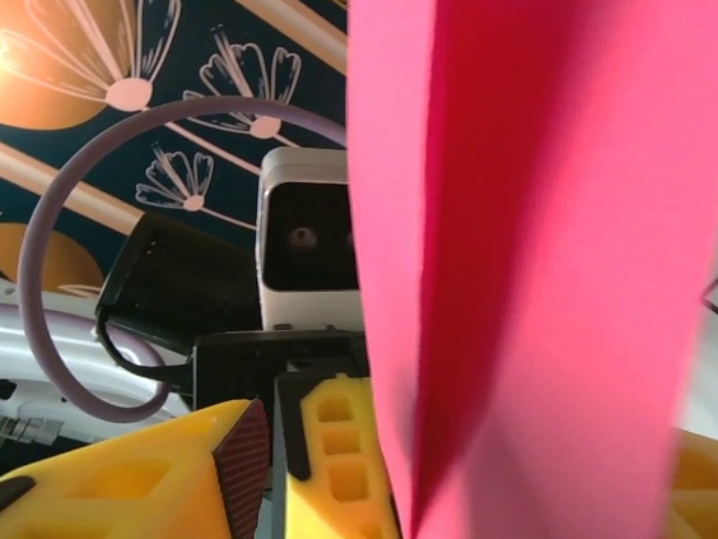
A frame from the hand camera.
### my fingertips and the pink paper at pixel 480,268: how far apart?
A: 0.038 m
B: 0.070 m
A

